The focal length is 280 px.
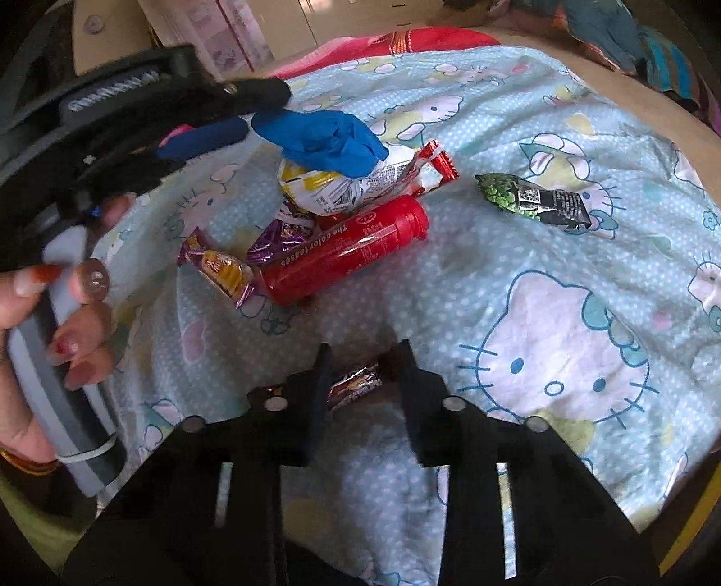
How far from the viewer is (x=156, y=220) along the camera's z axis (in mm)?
279

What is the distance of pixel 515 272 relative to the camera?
0.390 feet

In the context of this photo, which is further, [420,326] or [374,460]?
[420,326]

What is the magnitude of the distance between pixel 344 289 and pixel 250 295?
0.06m

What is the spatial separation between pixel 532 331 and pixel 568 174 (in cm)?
14.8

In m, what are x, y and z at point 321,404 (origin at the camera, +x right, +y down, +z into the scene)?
(-0.013, 0.038, 0.084)

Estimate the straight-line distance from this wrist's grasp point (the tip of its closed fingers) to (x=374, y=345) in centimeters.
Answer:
1.0

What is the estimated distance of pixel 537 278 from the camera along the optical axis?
0.366ft

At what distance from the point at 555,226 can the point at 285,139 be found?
0.536 feet

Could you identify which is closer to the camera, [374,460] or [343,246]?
[374,460]

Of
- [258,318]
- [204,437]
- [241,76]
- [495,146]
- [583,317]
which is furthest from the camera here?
[241,76]

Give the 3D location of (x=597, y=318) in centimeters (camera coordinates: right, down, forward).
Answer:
(10.6, 1.4, 9.0)

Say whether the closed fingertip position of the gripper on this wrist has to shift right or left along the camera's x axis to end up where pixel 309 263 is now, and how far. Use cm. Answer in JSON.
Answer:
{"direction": "left", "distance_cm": 2.7}

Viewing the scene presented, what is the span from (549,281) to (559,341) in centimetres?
2.8

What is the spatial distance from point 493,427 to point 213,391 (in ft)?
0.43

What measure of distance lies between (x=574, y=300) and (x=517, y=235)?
0.151ft

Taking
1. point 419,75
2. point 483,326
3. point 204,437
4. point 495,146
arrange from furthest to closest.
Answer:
point 419,75 → point 495,146 → point 483,326 → point 204,437

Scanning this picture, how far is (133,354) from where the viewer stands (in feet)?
0.58

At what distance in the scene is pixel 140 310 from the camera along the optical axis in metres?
0.21

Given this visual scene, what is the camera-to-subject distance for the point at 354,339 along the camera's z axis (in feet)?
0.45

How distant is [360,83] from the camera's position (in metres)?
0.34

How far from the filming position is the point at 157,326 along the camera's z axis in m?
0.18

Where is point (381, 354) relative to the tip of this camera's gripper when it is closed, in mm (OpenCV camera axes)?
(8, -5, -2)

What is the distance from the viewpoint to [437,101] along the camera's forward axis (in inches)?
9.28

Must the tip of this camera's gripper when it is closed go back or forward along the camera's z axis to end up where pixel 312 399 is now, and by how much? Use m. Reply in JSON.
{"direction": "back", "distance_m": 0.048}

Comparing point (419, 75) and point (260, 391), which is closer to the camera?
point (260, 391)

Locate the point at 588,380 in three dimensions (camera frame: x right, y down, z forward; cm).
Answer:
(10.4, 4.3, 9.0)
